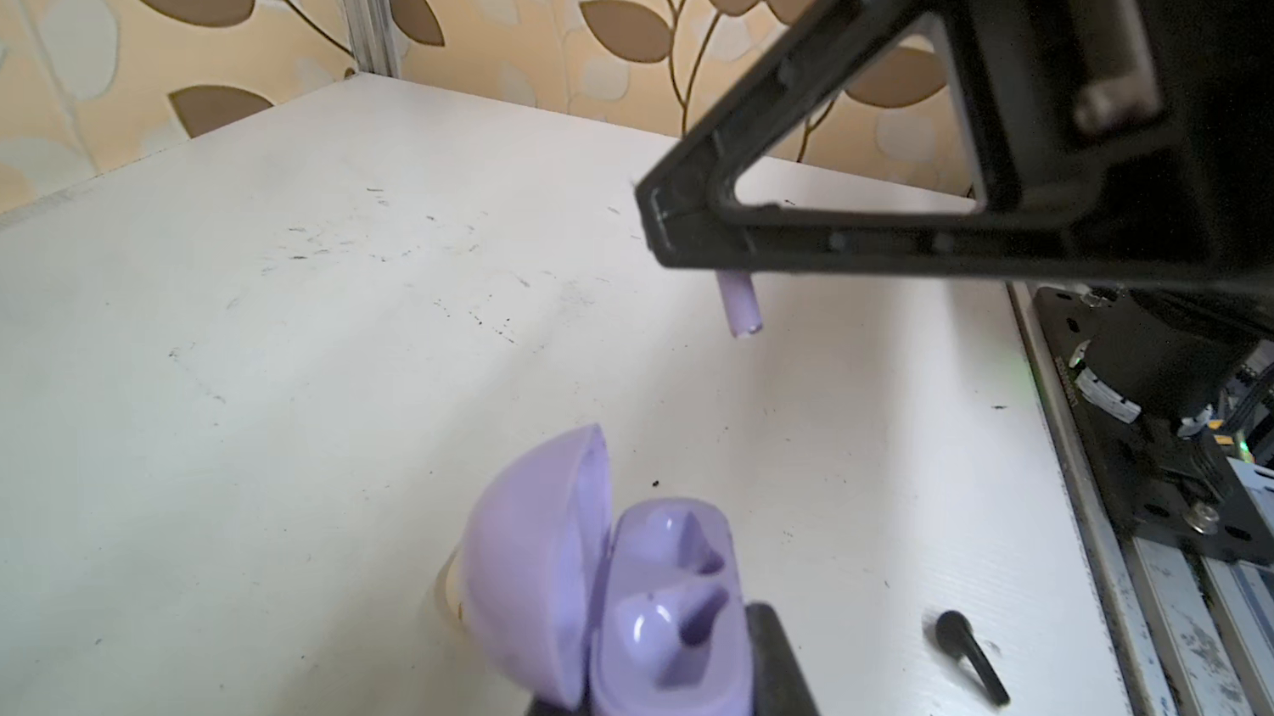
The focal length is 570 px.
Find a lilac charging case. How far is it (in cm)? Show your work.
Position in the image: (626, 608)
Edge pixels: (535, 693), (733, 548)
Apparent span = sqrt((733 - 535)^2 + (693 - 548)^2) = 245 px
Real span ≈ 3.2 cm
Depth = focal length * real span / apparent span = 570 * 3.2 / 245 = 7.4 cm
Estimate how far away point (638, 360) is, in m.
0.332
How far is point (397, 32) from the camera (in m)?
0.703
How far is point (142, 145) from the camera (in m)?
0.491
